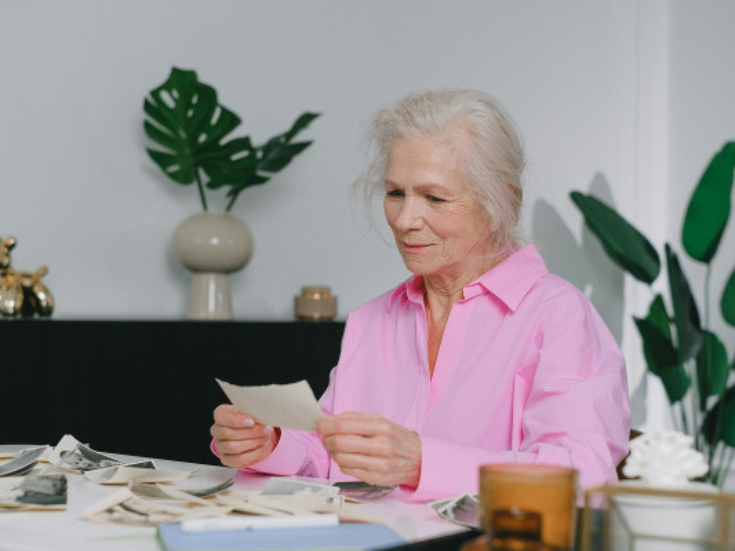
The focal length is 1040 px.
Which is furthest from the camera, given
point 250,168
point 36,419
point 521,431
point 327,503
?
point 250,168

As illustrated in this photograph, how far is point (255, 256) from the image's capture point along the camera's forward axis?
12.1 feet

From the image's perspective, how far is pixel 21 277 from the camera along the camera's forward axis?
2951mm

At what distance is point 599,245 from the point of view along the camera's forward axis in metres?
4.66

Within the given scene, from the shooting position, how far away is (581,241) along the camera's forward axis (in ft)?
15.2

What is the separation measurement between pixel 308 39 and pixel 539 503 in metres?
3.14

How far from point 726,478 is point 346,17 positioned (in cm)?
242

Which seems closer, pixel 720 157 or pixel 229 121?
pixel 229 121

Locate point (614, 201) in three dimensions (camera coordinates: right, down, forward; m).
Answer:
(1.11, -0.33, 4.67)

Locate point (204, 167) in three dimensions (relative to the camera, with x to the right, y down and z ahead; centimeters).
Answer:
(-52, -34, 331)

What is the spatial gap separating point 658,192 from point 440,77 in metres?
1.24

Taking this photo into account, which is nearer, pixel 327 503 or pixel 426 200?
pixel 327 503

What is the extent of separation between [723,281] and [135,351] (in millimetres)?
2622

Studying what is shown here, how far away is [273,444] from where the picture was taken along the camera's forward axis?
1674mm

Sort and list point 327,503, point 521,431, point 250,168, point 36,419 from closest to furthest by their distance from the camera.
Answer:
1. point 327,503
2. point 521,431
3. point 36,419
4. point 250,168

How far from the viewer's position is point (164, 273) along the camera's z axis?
11.3 feet

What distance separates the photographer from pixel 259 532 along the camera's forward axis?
1.15 metres

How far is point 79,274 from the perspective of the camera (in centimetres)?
326

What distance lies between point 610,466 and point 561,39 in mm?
3306

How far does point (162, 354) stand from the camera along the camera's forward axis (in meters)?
2.99

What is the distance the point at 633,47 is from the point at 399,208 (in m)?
3.17

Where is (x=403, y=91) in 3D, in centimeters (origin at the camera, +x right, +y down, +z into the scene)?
(14, -71, 403)

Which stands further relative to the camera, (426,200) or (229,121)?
(229,121)
